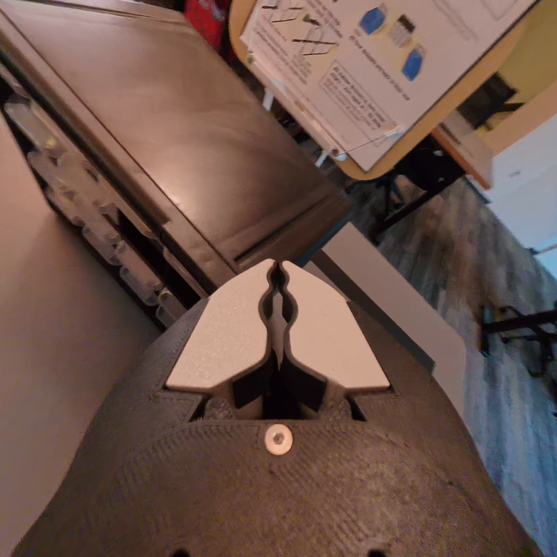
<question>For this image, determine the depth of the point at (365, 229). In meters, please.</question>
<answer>1.882</answer>
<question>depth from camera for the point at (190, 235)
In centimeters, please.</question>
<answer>13.1</answer>
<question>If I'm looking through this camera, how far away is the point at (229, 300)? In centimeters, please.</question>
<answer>9.5</answer>
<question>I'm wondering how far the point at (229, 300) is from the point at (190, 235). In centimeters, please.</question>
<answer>5.7</answer>
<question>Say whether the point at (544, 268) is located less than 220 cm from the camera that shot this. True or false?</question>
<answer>False.</answer>
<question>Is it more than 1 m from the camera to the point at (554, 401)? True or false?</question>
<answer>True.</answer>
